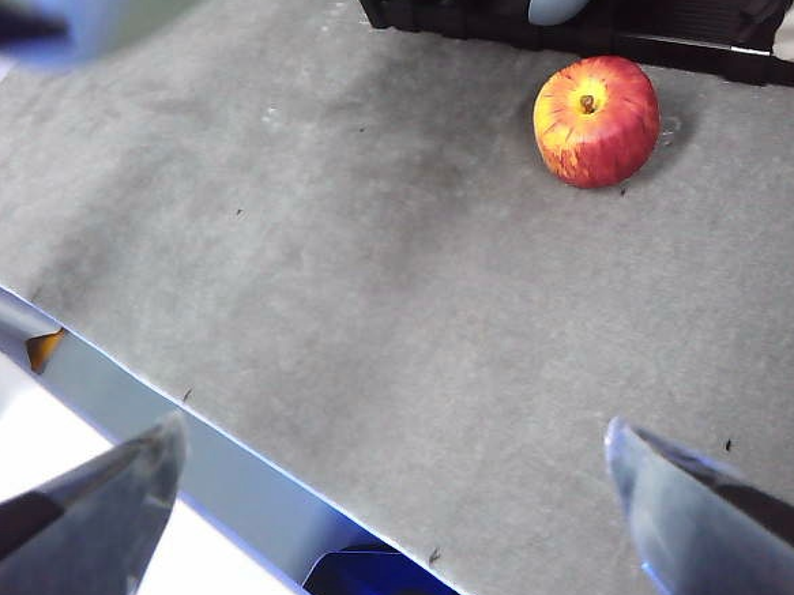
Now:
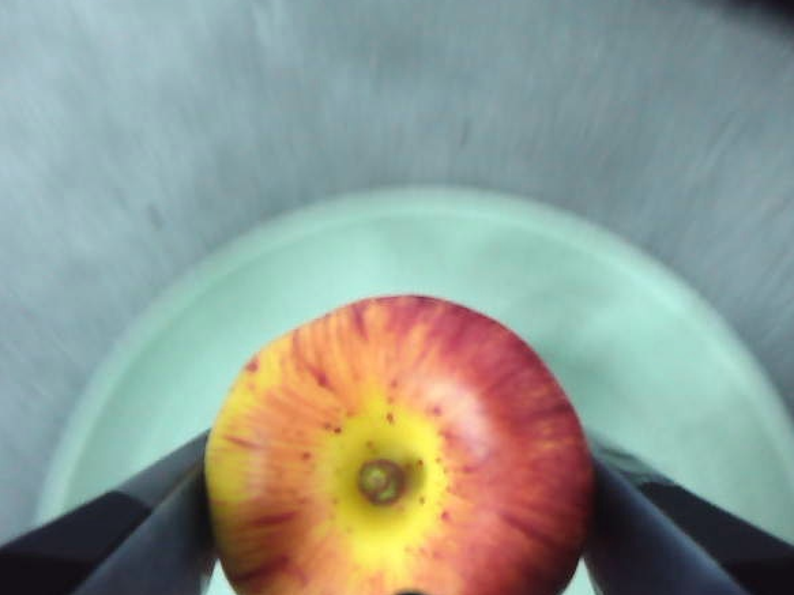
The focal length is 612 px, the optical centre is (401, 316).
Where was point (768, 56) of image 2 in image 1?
[483, 58]
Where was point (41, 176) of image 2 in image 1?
[185, 214]
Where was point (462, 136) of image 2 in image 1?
[362, 134]
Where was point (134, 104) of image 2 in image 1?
[219, 172]
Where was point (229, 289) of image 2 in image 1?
[276, 226]
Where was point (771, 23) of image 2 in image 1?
[483, 44]
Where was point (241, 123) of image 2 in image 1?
[267, 163]
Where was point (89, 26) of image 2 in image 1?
[190, 149]
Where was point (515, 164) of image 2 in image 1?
[385, 136]
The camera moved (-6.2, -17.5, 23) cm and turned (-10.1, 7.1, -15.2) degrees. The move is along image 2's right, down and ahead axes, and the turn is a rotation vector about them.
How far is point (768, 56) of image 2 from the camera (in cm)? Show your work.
In image 1: (483, 58)
Lens distortion: small
Corrected for the turn = (483, 58) rotated by (10.1, -7.1, 15.2) degrees = (496, -50)
Disparity in x = 496 − 768 = -272 px
Pixels from centre = 496 − 401 = 95 px
Depth = (focal length × move right − pixels from centre × move ahead) / disparity = (612 × (-6.2) − 95 × 23) / (-272) = (-3794.4 − 2185) / (-272) = -5979.4 / (-272) = 22.0 cm
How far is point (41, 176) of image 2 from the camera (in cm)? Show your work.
In image 1: (185, 214)
Lens distortion: small
Corrected for the turn = (185, 214) rotated by (10.1, -7.1, 15.2) degrees = (135, 20)
Disparity in y = 20 − 176 = -156 px
Pixels from centre = 20 − 316 = -296 px
Depth = (focal length × move down − pixels from centre × move ahead) / disparity = (612 × (-17.5) − (-296) × 23) / (-156) = (-10710 − (-6808)) / (-156) = -3902 / (-156) = 25.0 cm
